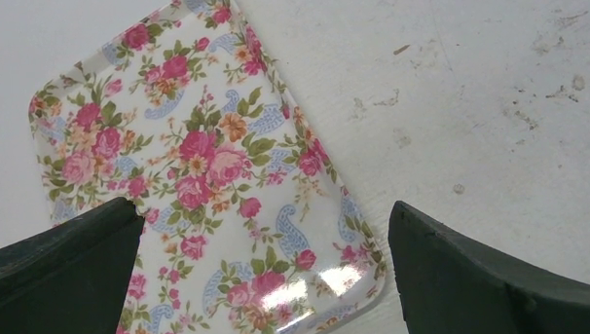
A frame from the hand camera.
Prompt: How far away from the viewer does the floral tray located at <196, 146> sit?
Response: 325 millimeters

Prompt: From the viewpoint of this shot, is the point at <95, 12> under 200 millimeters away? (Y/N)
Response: N

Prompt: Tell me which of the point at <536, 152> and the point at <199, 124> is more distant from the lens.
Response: The point at <199, 124>

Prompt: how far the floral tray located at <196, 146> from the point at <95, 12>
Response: 202 millimeters

